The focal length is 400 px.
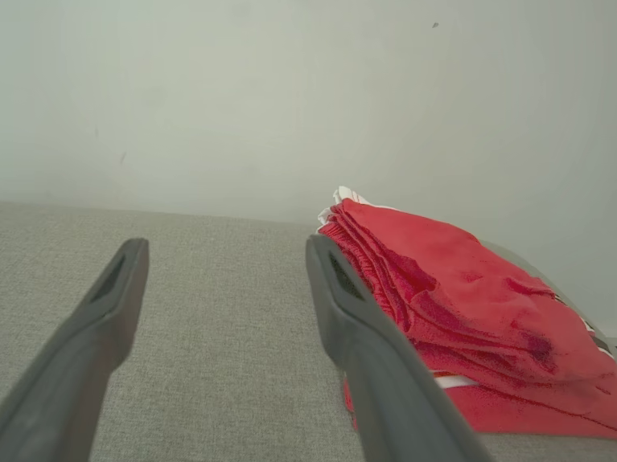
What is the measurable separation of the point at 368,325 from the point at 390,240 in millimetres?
203

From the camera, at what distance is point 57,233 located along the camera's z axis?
1.102 ft

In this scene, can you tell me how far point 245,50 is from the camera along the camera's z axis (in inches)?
18.56

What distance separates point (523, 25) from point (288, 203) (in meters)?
0.351

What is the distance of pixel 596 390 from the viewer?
27.6 cm

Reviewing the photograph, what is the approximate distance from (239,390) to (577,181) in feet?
1.933

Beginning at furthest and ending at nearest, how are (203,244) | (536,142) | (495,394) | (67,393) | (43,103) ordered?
1. (536,142)
2. (43,103)
3. (203,244)
4. (495,394)
5. (67,393)

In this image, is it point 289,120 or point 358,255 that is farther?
point 289,120

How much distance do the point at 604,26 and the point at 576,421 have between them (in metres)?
0.472

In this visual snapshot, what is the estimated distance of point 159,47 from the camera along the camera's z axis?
1.491 feet

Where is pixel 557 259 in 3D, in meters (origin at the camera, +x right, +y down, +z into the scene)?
(0.387, 0.046, 0.686)

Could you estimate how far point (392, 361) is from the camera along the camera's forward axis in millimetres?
76

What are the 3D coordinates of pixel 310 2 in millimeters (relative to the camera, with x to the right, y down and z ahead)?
(2, -260, 457)

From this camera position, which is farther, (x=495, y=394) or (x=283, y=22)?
(x=283, y=22)

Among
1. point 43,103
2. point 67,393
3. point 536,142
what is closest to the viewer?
point 67,393

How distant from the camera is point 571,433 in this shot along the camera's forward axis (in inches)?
10.44

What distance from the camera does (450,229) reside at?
1.145 feet

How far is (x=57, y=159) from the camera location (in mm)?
500

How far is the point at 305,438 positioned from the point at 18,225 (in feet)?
1.051

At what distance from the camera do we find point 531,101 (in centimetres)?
55.0

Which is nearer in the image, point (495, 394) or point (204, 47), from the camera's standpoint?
point (495, 394)

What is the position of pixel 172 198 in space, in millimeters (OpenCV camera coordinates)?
(-197, -48, 552)

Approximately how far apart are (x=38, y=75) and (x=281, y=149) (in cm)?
32.4
